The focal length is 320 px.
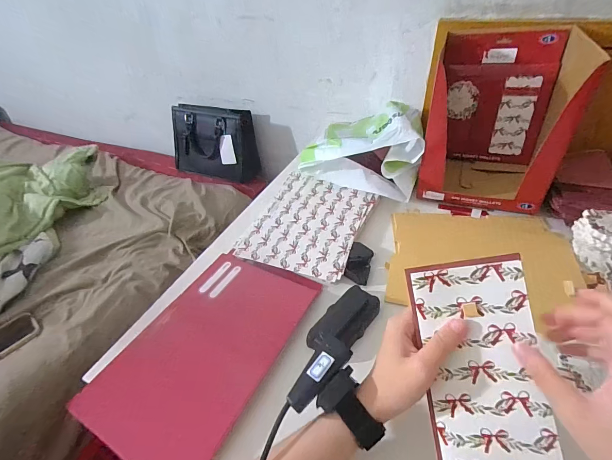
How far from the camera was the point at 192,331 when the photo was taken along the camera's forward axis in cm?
42.0

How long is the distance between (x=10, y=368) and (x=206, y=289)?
0.364m

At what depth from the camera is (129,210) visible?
0.825 meters

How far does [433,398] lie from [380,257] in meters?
0.249

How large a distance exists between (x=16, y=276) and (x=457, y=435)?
0.826 metres

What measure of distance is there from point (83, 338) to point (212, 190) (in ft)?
1.524

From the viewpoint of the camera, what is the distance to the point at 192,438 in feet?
1.138

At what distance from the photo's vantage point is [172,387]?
14.76 inches

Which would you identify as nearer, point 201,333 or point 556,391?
point 556,391

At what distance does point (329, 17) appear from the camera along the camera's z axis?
0.743 m

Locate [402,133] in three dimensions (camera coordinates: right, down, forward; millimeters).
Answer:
(167, -168, 554)

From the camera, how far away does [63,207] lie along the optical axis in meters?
0.817

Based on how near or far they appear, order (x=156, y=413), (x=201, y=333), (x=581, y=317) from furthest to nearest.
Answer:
(x=201, y=333) > (x=156, y=413) > (x=581, y=317)

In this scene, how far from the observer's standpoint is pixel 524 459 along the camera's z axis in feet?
0.807

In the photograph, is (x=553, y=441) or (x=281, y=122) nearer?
(x=553, y=441)

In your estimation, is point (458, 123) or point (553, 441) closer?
point (553, 441)

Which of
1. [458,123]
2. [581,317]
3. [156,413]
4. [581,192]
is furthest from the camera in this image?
[458,123]

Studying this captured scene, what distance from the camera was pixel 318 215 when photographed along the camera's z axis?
1.869 ft

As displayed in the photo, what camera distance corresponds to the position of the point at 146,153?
118.6 centimetres

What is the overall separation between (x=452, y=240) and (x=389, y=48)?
46.8 centimetres

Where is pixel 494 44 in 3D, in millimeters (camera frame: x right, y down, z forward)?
(360, -353, 607)

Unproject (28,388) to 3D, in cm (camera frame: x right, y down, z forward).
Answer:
(-42.6, 24.2, 48.8)

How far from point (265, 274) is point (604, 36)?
738mm
